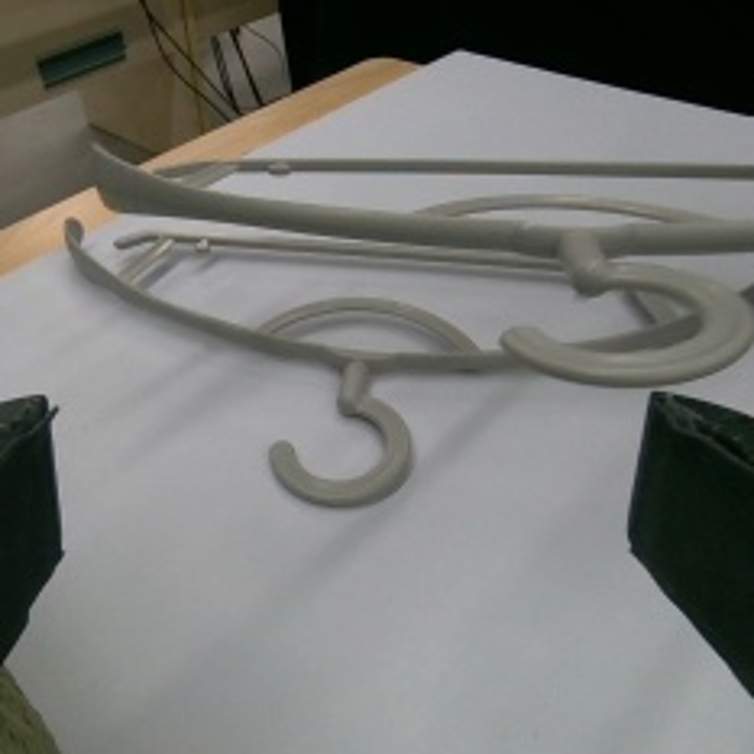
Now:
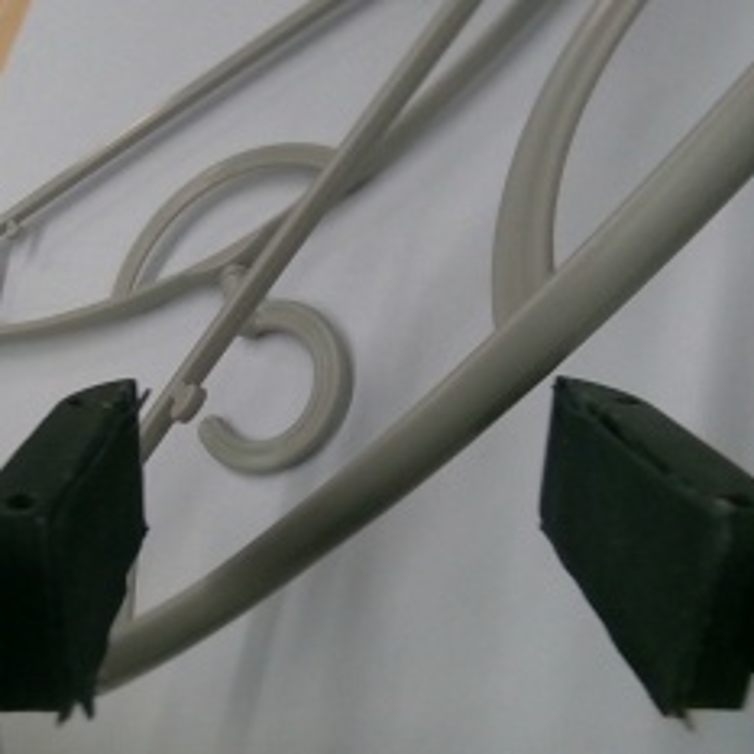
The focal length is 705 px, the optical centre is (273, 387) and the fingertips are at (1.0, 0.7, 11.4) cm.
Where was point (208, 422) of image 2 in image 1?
[282, 443]
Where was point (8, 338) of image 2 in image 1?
[151, 306]
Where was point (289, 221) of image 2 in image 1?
[413, 361]
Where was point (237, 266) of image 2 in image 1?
[364, 366]
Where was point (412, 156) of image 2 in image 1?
[501, 378]
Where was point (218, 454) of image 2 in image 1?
[277, 468]
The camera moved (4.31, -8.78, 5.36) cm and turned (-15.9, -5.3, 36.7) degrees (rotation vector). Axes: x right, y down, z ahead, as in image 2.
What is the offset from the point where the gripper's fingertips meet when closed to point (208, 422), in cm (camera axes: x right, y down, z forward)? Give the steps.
Match in image 1: (282, 443)
Lens distortion: small
Without the rotation = (282, 443) rotated by (15.9, 5.3, -36.7) degrees = (315, 221)
Parallax in y = 221 - 422 = -201 px
Pixels from centre = 221 - 387 = -166 px
Depth = (focal length × move down - pixels from centre × move ahead) / parallax = (705 × (-8.78) - (-166) × 5.36) / (-201) = (-6189.9 - (-889.76)) / (-201) = -5300.14 / (-201) = 26.4 cm
Right of the camera = (x - centre x) × depth / focal length = (208 - 273) × 26.4 / 705 = -2.4 cm
Down from the camera = (y - centre y) × depth / focal length = (422 - 387) × 26.4 / 705 = 1.3 cm
Offset = (right, down, depth) - fingertips = (-2.4, 1.3, 26.4) - (1.0, 0.7, 11.4) = (-3.4, 0.6, 15.0) cm
Between the fingers? no
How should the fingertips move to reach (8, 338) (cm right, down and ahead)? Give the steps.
Match in image 1: (151, 306)
Lens distortion: small
Without the rotation = (151, 306) rotated by (15.9, 5.3, -36.7) degrees = (121, 188)
Parallax in y = 188 - 338 = -150 px
Pixels from centre = 188 - 387 = -199 px
Depth = (focal length × move down - pixels from centre × move ahead) / parallax = (705 × (-8.78) - (-199) × 5.36) / (-150) = (-6189.9 - (-1066.64)) / (-150) = -5123.26 / (-150) = 34.2 cm
Right of the camera = (x - centre x) × depth / focal length = (8 - 273) × 34.2 / 705 = -12.9 cm
Down from the camera = (y - centre y) × depth / focal length = (338 - 387) × 34.2 / 705 = -2.4 cm
Offset = (right, down, depth) - fingertips = (-12.9, -2.4, 34.2) - (1.0, 0.7, 11.4) = (-13.9, -3.1, 22.8) cm
Between the fingers? no
